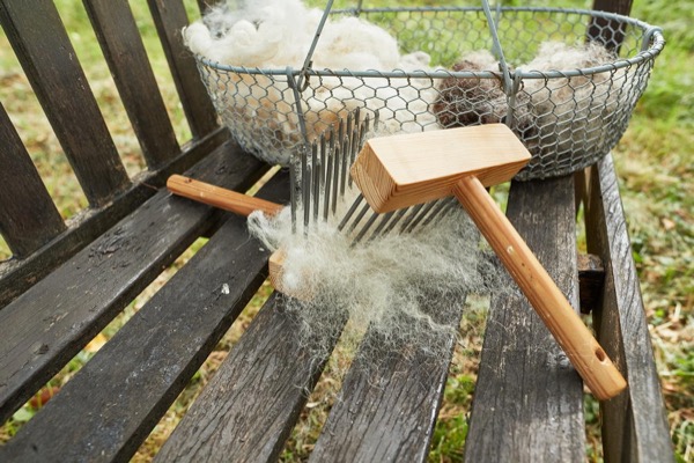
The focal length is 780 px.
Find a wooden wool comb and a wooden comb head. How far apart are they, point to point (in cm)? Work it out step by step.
Wooden wool comb: pixel (467, 182), depth ≈ 68.7 cm
Wooden comb head: pixel (435, 163), depth ≈ 65.8 cm
Gap across the image ≈ 3.5 cm
Depth gap = 68.7 - 65.8 = 2.9 cm
Straight-line distance = √(gap across the image² + depth gap²) = √(3.5² + 2.9²) = 4.5 cm
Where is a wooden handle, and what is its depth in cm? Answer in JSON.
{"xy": [541, 292], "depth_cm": 66.8}
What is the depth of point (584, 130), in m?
0.875
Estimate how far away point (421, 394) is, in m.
0.685
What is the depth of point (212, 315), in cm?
77.2
